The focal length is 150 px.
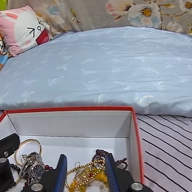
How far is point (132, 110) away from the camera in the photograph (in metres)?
0.210

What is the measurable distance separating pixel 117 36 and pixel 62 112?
69.1cm

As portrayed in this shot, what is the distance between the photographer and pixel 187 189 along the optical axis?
0.482 feet

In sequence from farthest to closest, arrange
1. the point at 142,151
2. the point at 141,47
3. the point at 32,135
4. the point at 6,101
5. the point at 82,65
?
the point at 141,47 > the point at 82,65 > the point at 6,101 > the point at 32,135 > the point at 142,151

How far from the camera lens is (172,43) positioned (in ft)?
2.234

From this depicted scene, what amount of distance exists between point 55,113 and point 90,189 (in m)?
0.130

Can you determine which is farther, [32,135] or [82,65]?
[82,65]

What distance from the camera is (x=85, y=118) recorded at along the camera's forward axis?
0.232 meters

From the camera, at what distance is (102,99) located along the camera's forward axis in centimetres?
28.8

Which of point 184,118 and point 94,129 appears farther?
point 184,118

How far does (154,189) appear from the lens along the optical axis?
0.158 metres

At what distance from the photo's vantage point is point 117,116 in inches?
8.79

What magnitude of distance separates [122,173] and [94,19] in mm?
1018

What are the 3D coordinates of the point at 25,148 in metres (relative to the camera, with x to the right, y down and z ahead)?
(-0.129, 0.093, 0.238)

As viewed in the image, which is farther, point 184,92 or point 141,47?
point 141,47

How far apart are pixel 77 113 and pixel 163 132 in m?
0.157

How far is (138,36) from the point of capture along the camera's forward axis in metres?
0.790

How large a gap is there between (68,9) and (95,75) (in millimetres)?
759

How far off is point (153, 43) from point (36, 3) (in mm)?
821

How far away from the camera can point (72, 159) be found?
21.5 centimetres

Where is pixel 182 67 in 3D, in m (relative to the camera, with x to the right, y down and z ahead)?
(0.286, -0.107, 0.428)

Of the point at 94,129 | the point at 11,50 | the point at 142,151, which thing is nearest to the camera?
the point at 142,151

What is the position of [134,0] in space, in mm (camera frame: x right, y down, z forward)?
(250, -623, 787)
